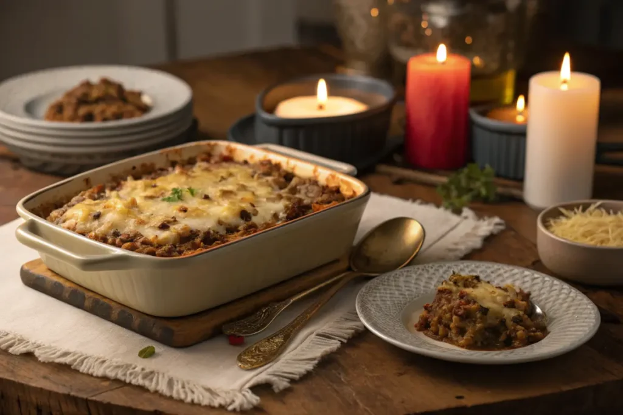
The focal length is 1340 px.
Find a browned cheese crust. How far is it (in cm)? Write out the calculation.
Location: (193, 206)
Edge pixels: (52, 221), (351, 196)
Apparent size = sqrt((351 - 52)^2 + (221 - 196)^2) = 300 px
Real size: about 25.8 cm
Distance = focal length * real size / apparent size = 1340 * 25.8 / 300 = 115.2 cm
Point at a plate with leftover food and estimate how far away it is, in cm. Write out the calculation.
Location: (477, 313)
Edge pixels: (356, 304), (599, 320)
Apparent size = sqrt((599 - 356)^2 + (320 - 304)^2) = 244 px
Real size: about 19.2 cm
Distance = focal length * real size / apparent size = 1340 * 19.2 / 244 = 105.4 cm
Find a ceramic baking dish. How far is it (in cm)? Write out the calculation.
Location: (205, 265)
Edge pixels: (24, 243), (358, 223)
Apparent size = sqrt((358 - 24)^2 + (243 - 223)^2) = 335 px
Real size: about 27.3 cm
Distance = focal length * real size / apparent size = 1340 * 27.3 / 335 = 109.2 cm
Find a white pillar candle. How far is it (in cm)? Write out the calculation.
Location: (561, 137)
Edge pixels: (553, 204), (568, 54)
Apparent size = sqrt((568 - 553)^2 + (204 - 54)^2) = 151 px
Real size: about 14.6 cm
Distance = focal length * real size / apparent size = 1340 * 14.6 / 151 = 129.6 cm
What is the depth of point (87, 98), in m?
1.500
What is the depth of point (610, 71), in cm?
180.7
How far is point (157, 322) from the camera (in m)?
1.066
